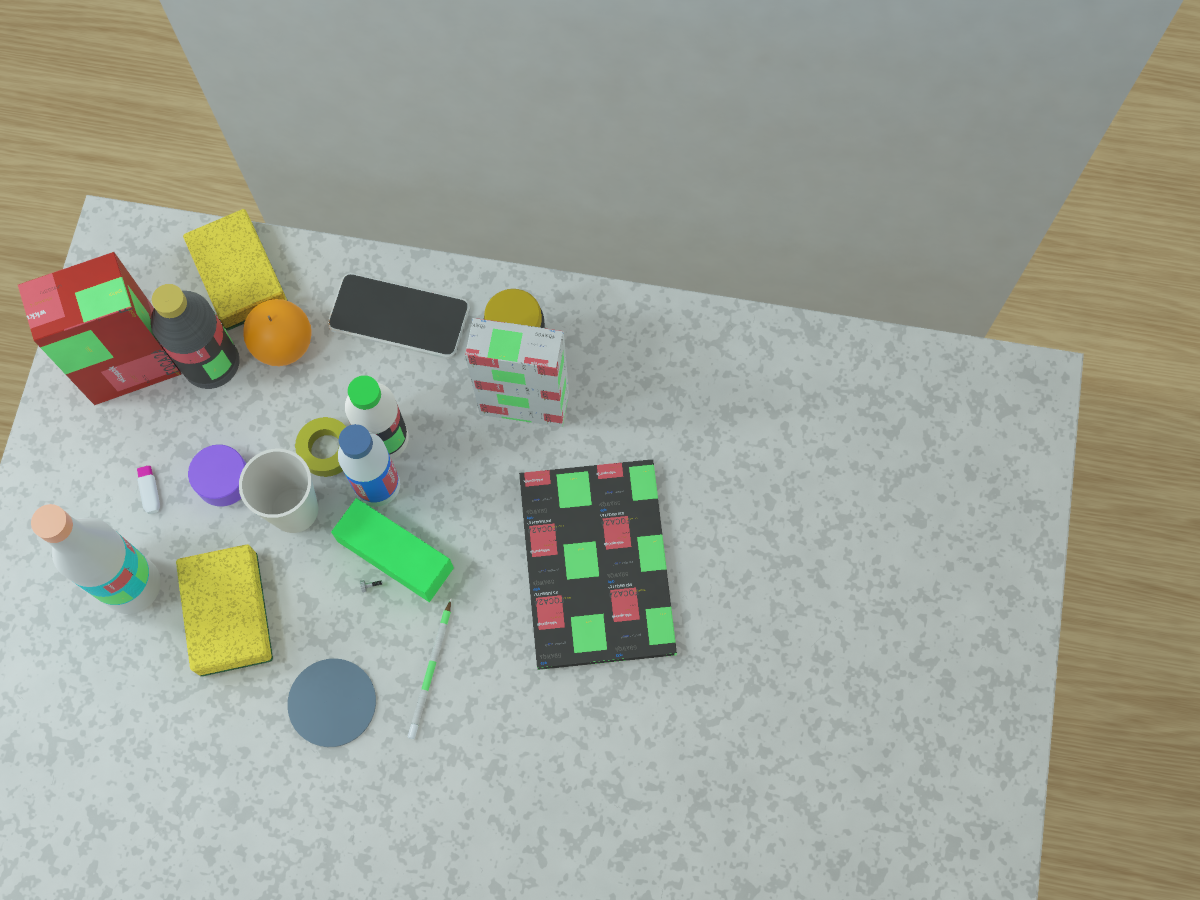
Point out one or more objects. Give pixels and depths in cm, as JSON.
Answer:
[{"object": "coaster", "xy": [331, 702], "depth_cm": 147.0}]

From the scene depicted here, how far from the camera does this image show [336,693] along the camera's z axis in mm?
1473

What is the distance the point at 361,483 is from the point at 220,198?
3.916 feet

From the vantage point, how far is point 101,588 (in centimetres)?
140.6

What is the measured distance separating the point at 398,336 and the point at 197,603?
13.49 inches

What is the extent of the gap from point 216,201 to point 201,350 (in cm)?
107.6

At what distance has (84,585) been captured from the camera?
139.1cm

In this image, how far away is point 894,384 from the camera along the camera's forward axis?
5.163 ft

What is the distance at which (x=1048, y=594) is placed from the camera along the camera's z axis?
150.1 cm

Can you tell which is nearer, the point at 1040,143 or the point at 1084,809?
the point at 1040,143

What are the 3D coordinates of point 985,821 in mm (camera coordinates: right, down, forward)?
(364, 351, 1432)

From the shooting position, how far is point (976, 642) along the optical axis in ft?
4.877

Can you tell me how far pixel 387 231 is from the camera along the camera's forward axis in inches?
89.76

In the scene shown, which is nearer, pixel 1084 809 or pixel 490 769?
pixel 490 769

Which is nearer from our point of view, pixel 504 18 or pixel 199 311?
pixel 199 311

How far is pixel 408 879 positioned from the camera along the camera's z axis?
55.93 inches

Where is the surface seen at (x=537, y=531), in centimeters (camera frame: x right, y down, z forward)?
(-6.2, 8.1, 151.5)

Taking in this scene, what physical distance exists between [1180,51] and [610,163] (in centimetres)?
118.1
